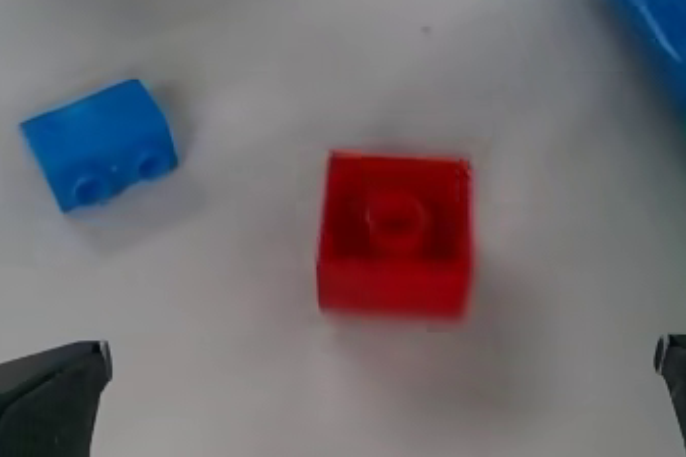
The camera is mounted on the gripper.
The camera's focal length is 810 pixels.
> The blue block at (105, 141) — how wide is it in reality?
The blue block at (105, 141) has a width of 3.0 cm.
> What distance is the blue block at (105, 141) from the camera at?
The camera sees the blue block at (105, 141) at a depth of 18.8 cm.
